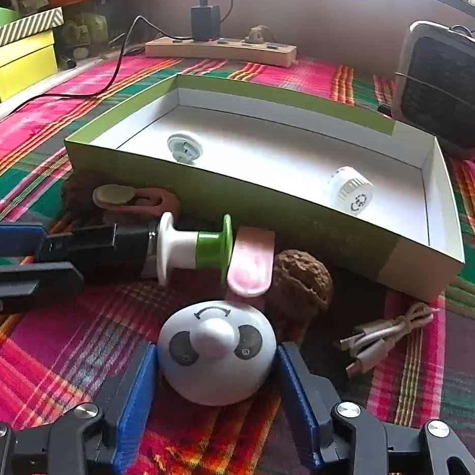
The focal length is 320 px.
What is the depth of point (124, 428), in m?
0.073
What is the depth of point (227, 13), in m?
0.480
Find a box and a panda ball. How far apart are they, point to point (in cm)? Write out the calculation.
Box: pixel (273, 146), depth ≈ 22.7 cm
Panda ball: pixel (216, 349), depth ≈ 10.7 cm
Gap in the image plane ≈ 13.2 cm
Depth gap = 22.7 − 10.7 = 12.0 cm
Total distance = √(gap in the image plane² + depth gap²) = √(13.2² + 12.0²) = 17.8 cm
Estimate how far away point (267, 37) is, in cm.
43.4
